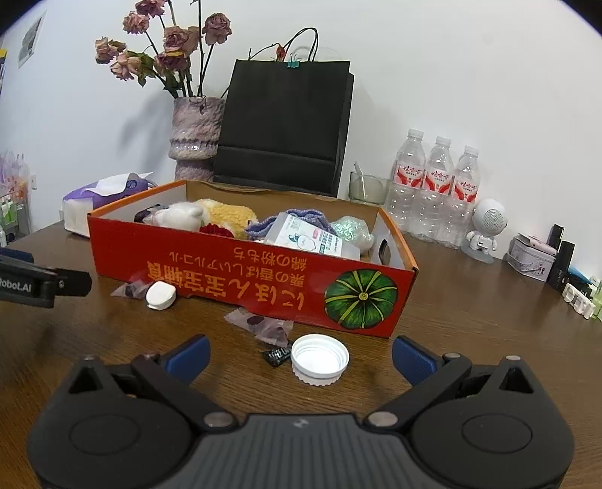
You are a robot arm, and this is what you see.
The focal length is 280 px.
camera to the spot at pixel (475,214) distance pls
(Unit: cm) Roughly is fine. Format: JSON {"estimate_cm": 50}
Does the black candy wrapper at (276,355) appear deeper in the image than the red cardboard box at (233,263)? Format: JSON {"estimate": false}
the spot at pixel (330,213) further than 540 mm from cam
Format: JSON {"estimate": false}
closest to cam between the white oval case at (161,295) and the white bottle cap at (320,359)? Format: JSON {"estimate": "white bottle cap"}
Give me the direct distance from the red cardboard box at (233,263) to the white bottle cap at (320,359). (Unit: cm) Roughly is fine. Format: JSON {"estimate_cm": 10}
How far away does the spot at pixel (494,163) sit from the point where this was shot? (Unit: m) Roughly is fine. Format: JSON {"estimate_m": 0.49}
